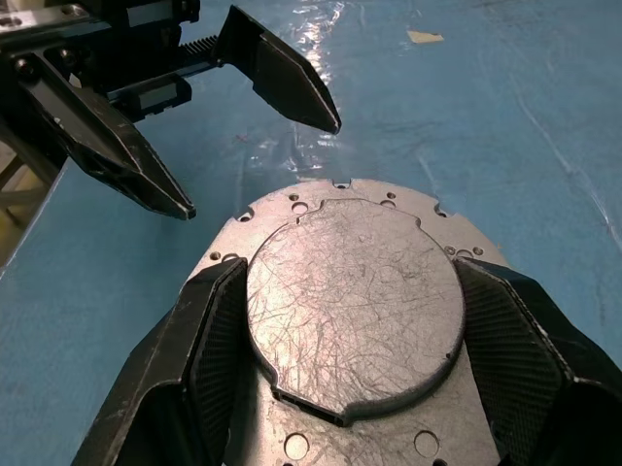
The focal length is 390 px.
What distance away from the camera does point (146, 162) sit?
0.112 meters

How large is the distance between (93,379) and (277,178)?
0.413 feet

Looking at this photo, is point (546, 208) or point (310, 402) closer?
point (310, 402)

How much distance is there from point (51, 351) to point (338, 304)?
12.7cm

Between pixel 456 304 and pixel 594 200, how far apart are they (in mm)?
138

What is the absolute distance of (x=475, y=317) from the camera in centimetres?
8.5

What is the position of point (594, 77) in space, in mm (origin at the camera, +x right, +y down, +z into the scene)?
(182, -101, 241)

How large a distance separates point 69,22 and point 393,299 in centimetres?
14.0

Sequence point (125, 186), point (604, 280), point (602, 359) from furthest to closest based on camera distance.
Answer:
point (604, 280) → point (125, 186) → point (602, 359)

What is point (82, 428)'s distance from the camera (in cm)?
12.7

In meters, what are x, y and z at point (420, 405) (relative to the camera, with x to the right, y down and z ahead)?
(0.022, 0.034, 0.076)

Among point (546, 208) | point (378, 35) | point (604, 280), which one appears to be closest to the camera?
point (604, 280)

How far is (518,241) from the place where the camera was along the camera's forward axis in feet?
0.549

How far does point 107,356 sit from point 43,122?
86 millimetres

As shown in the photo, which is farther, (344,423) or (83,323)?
(83,323)

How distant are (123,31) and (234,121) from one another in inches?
4.30

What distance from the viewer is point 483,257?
10.4cm

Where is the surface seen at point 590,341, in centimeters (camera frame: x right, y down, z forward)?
(4.8, 1.8, 6.5)

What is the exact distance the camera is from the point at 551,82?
244 mm

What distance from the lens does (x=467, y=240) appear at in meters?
0.108

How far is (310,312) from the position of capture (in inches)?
3.41

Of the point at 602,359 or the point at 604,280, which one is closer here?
the point at 602,359

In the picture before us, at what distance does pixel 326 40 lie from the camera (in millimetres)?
329
